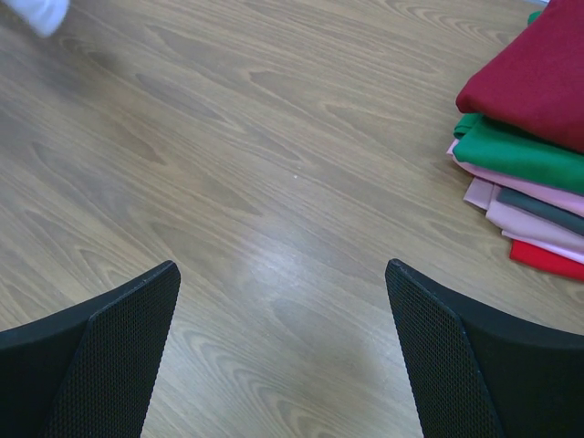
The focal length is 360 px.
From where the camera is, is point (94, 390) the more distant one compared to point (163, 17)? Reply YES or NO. NO.
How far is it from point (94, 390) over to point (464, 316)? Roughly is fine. 9 cm.
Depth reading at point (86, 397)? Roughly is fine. 8 cm.
